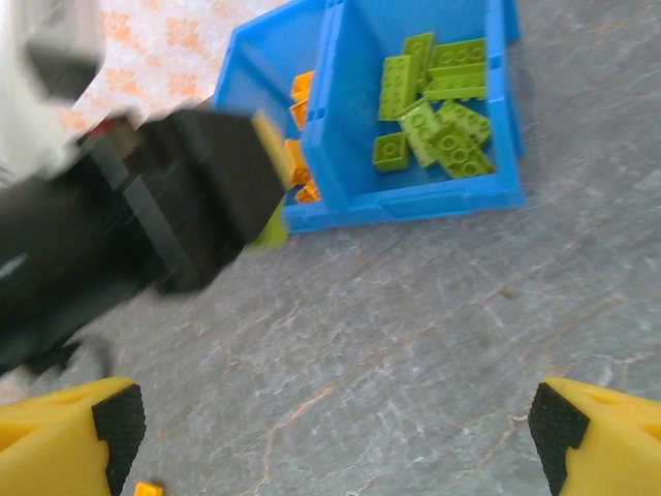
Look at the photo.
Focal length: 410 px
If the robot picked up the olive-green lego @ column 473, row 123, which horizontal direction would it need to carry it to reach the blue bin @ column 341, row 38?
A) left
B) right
A)
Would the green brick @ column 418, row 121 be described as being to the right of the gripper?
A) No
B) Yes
B)
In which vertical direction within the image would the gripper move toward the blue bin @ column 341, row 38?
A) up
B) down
A)
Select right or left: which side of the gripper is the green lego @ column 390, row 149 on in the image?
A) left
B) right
B)
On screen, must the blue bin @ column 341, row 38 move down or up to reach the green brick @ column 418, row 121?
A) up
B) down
B)
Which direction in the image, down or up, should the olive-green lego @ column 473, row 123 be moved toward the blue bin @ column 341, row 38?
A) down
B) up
B)
